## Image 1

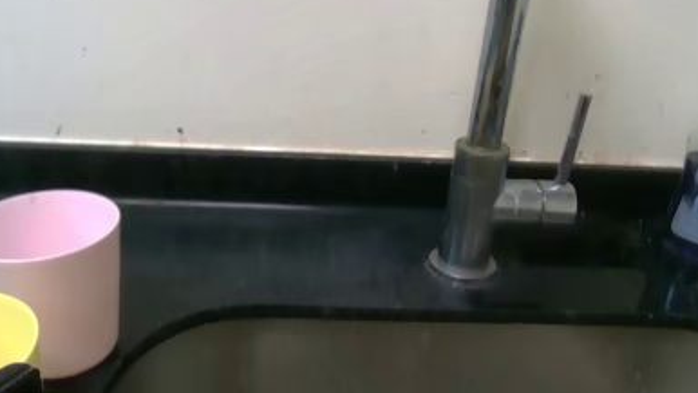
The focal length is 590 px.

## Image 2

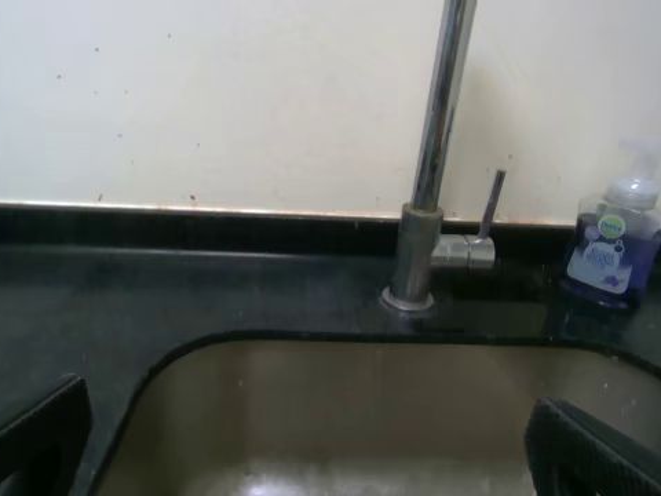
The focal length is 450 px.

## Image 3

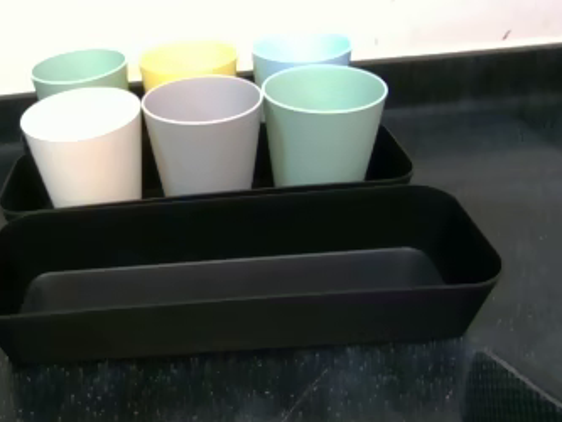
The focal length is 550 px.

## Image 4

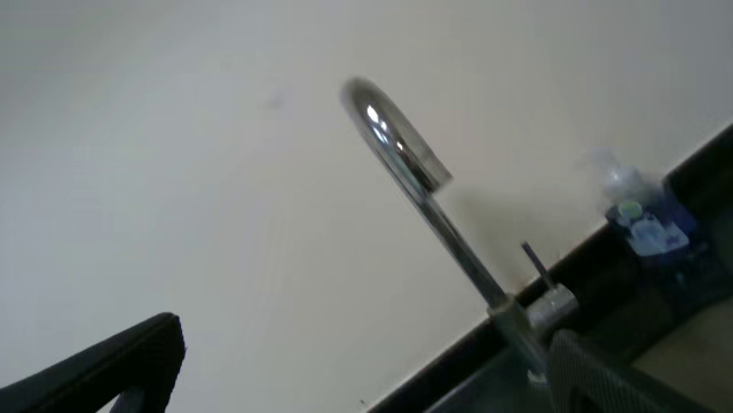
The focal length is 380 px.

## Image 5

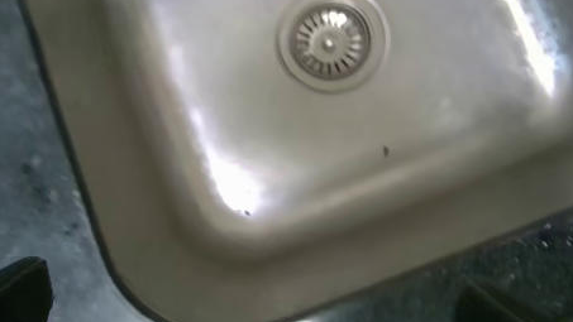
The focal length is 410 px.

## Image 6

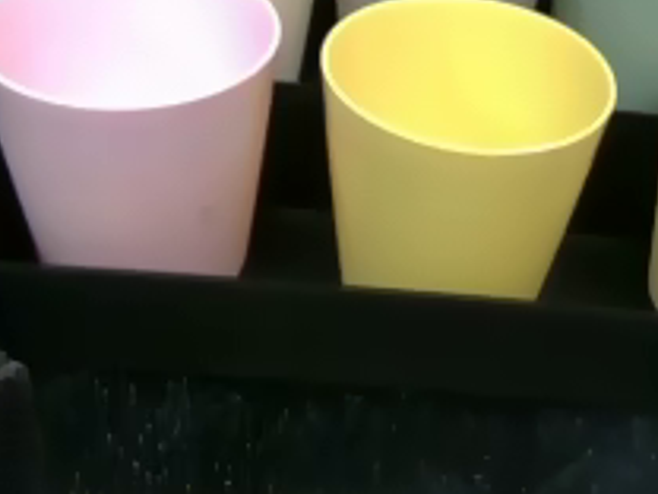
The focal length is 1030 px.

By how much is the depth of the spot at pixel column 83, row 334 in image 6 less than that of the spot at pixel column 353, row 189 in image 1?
14.8 cm.
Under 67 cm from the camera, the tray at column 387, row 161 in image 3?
Yes.
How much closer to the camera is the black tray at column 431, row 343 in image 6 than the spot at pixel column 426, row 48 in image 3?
28.8 cm.
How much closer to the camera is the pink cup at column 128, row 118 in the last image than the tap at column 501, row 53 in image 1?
7.1 cm.
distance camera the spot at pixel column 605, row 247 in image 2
36.2 cm.
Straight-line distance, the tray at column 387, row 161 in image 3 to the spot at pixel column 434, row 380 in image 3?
16.0 cm.
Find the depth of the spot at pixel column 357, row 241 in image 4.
42.5 cm.
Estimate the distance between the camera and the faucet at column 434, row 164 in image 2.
32.0 cm.
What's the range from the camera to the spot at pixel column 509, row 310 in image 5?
8.2 cm.
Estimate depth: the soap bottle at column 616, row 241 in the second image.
35.7 cm.
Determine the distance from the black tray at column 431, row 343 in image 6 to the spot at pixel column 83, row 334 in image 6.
9.2 cm.
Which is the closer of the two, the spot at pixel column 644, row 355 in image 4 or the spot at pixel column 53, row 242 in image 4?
The spot at pixel column 644, row 355 in image 4.
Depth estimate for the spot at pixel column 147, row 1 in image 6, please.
29.4 cm.
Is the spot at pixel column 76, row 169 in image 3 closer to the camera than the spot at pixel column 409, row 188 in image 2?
Yes.
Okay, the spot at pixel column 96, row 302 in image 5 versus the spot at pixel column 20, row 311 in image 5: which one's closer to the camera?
The spot at pixel column 20, row 311 in image 5.
